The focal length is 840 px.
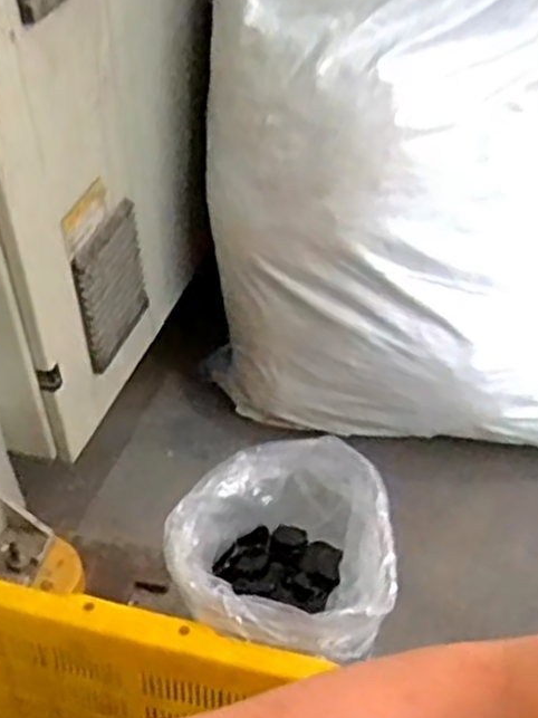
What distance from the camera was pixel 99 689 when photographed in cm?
67.6

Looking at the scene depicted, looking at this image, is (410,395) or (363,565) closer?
(363,565)

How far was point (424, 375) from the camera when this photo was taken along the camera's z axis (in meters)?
1.029

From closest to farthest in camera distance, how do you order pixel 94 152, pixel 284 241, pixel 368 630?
1. pixel 368 630
2. pixel 94 152
3. pixel 284 241

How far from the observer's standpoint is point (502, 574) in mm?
1003

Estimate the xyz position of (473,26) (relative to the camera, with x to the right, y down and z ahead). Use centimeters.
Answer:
(20.4, -32.3, 93.5)

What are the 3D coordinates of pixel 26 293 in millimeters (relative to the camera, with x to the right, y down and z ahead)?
(-237, -60, 840)

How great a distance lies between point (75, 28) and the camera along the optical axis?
0.847 metres

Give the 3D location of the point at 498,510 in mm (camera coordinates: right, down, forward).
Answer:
(289, 194, 1057)

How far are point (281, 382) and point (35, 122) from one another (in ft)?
1.458

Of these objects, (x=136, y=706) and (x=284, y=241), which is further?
(x=284, y=241)

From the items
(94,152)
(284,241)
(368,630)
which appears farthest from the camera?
(284,241)

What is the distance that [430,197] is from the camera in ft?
3.146

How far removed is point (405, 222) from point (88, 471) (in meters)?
0.489

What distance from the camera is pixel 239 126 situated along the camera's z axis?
99.9cm

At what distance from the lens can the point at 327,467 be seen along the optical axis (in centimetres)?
72.6

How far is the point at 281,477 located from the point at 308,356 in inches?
13.70

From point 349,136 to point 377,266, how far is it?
14.0 centimetres

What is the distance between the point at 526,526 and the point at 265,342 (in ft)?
1.323

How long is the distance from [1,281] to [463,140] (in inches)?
19.55

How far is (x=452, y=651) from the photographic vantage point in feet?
1.178

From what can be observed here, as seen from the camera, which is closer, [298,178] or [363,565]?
[363,565]

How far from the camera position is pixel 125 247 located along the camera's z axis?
3.262 ft
